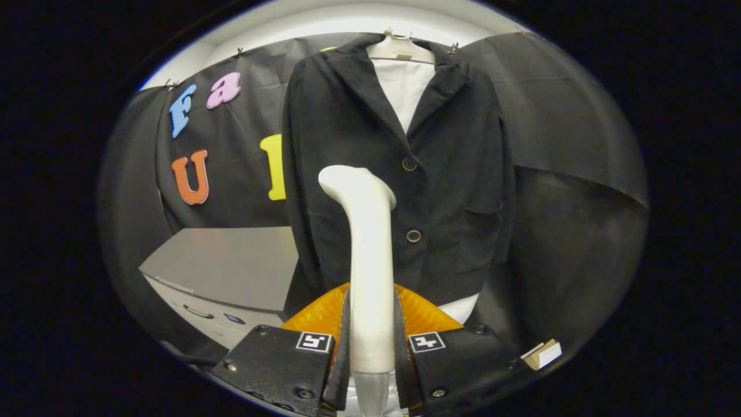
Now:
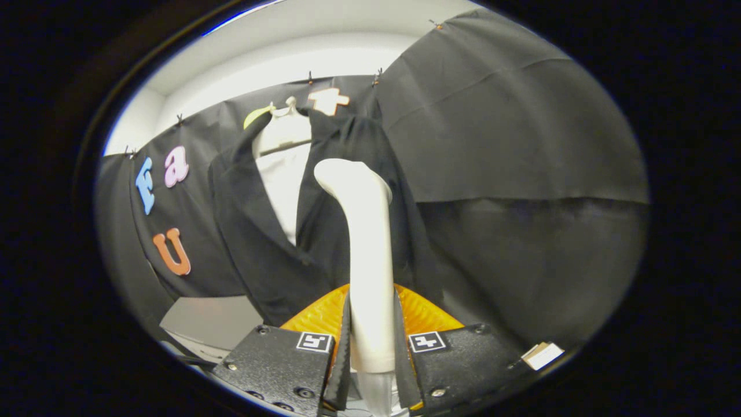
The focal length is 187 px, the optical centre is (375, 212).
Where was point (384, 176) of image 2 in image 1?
[497, 111]
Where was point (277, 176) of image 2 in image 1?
[395, 77]
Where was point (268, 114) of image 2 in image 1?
[381, 35]
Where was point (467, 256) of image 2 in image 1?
[519, 227]
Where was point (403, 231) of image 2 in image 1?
[506, 165]
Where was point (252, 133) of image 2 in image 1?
[368, 41]
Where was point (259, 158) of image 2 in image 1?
[373, 60]
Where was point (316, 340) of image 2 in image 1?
on the gripper
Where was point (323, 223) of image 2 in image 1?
[438, 131]
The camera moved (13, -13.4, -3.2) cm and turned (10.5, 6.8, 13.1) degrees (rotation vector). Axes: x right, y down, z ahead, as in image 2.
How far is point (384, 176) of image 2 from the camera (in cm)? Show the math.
Match in image 1: (497, 111)
Lens distortion: too large to triangulate
Estimated depth: about 33.1 cm
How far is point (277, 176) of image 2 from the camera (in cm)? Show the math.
Match in image 1: (395, 77)
Lens distortion: too large to triangulate
Estimated depth: about 30.2 cm
